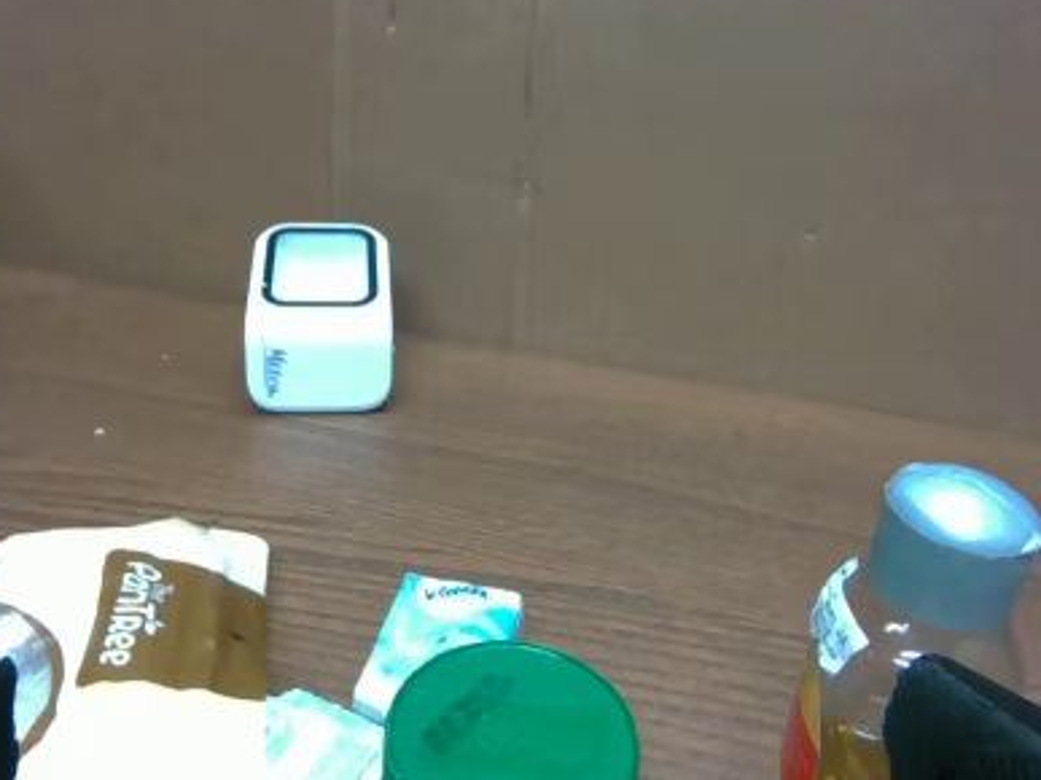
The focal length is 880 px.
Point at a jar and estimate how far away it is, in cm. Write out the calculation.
Pixel: (512, 754)
Edge pixels: (383, 753), (638, 753)
Apparent span = 638 - 383 = 255 px
Actual span ≈ 6.3 cm
Depth = focal length × actual span / apparent span = 880 × 6.3 / 255 = 21.7 cm
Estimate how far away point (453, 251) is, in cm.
64.1
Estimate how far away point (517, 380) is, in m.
0.605
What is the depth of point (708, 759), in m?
0.316
